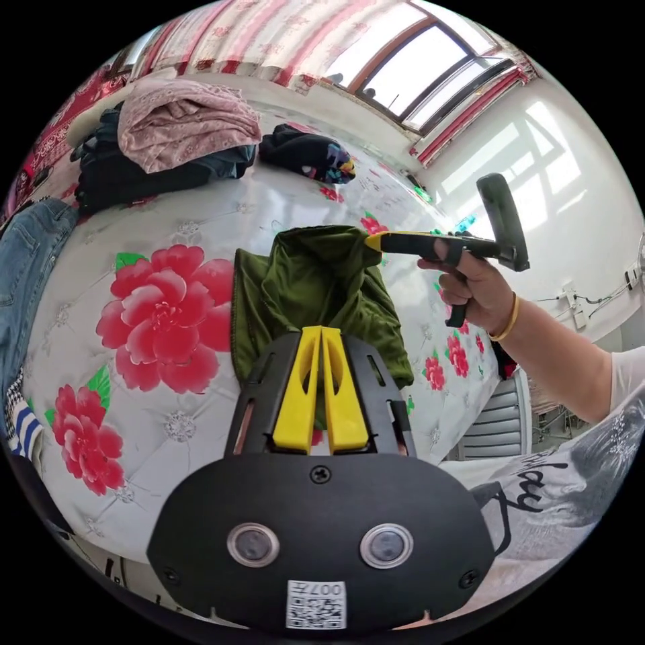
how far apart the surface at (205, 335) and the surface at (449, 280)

11.0 inches

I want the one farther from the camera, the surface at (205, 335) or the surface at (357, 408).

the surface at (205, 335)

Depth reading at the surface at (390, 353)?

10.7 inches

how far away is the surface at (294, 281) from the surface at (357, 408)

8.4 inches

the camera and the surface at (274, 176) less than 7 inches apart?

no

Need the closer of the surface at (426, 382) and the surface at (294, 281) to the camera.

the surface at (294, 281)

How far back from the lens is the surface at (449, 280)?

7.3 inches

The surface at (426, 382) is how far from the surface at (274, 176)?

22.9 inches

